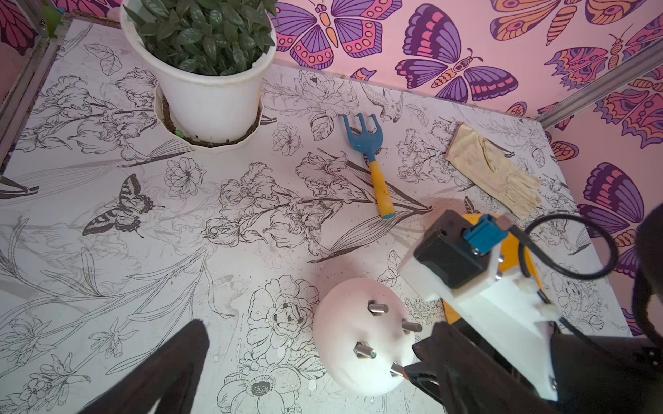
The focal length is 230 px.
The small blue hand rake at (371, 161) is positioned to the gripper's right.
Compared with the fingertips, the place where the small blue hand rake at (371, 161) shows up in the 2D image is higher.
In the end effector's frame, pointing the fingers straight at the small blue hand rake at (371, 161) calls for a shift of 9.7 cm to the right and 4.5 cm down.
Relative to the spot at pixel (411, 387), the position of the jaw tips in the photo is higher.
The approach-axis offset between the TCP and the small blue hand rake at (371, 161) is 36.3 cm.
